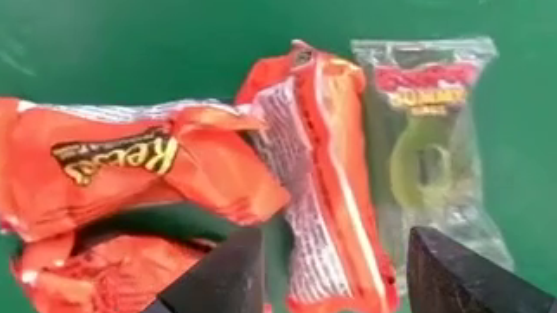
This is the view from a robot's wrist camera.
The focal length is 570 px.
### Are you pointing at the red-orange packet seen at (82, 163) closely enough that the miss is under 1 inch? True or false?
false

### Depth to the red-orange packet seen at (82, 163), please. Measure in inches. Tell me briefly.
The distance from the camera to the red-orange packet seen at (82, 163) is 5 inches.

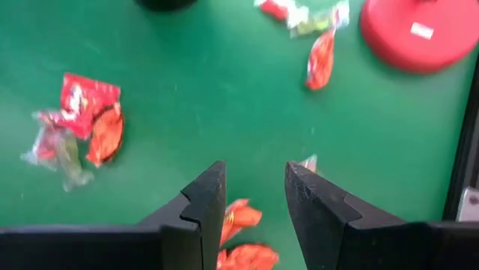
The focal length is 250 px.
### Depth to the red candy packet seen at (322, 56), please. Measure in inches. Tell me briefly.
The distance from the camera to the red candy packet seen at (322, 56) is 12 inches.

